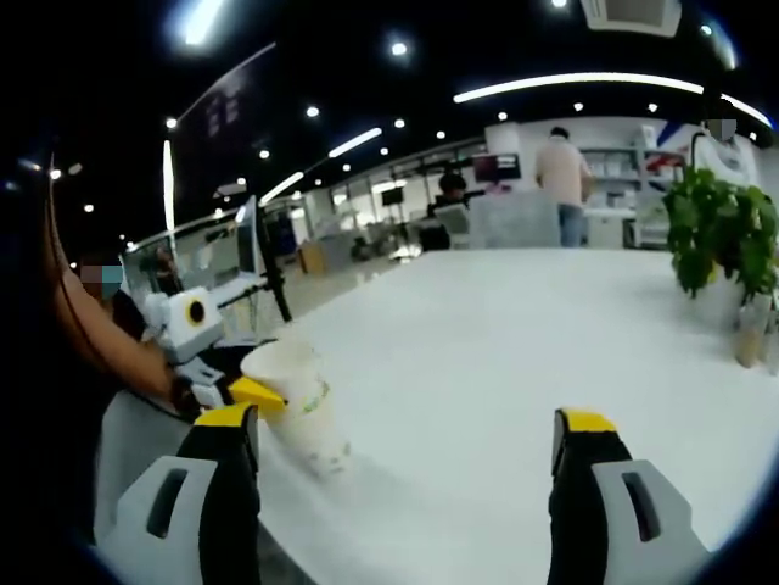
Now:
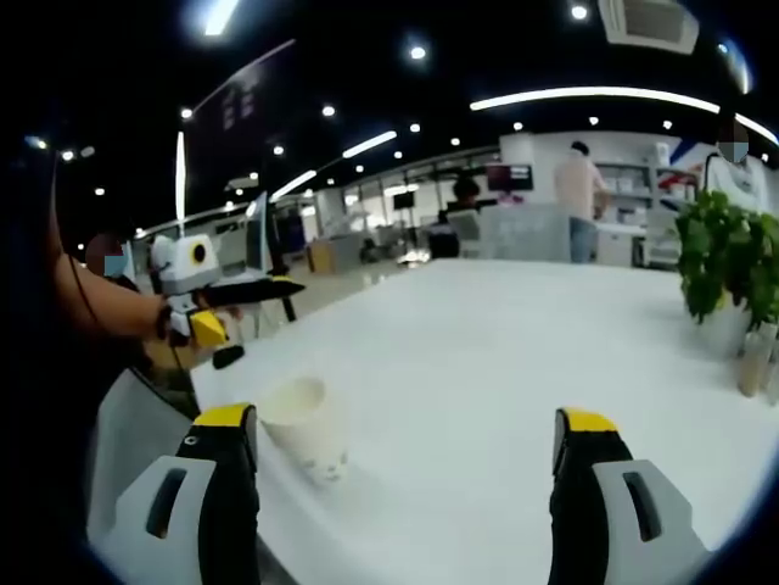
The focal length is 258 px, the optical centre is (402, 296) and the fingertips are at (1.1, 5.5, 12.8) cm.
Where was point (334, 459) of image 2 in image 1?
[338, 451]
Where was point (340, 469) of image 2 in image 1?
[343, 461]
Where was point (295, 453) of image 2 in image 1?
[297, 446]
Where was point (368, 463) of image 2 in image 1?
[371, 456]
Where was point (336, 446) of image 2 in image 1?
[338, 437]
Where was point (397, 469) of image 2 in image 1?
[400, 459]
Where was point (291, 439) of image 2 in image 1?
[293, 431]
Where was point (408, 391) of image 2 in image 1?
[406, 383]
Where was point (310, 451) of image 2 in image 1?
[313, 444]
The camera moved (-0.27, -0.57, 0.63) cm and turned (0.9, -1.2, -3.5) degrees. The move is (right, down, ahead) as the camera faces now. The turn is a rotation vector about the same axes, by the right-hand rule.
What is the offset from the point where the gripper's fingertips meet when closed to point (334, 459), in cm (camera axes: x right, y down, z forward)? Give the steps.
Match in image 1: (338, 451)
Lens distortion: too large to triangulate
Estimated depth ≈ 20.6 cm
Right of the camera ≈ -6.5 cm
Down from the camera ≈ 15.7 cm
Offset = (right, down, depth) - fingertips = (-6.5, 15.7, 20.6) - (1.1, 5.5, 12.8) = (-7.6, 10.2, 7.8) cm
Would the fingertips close on that exact spot? no
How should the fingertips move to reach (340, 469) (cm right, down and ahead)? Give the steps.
Match in image 1: (343, 461)
Lens distortion: too large to triangulate
Estimated depth ≈ 21.4 cm
Right of the camera ≈ -6.3 cm
Down from the camera ≈ 17.7 cm
Offset = (right, down, depth) - fingertips = (-6.3, 17.7, 21.4) - (1.1, 5.5, 12.8) = (-7.4, 12.2, 8.6) cm
Would the fingertips close on that exact spot? no
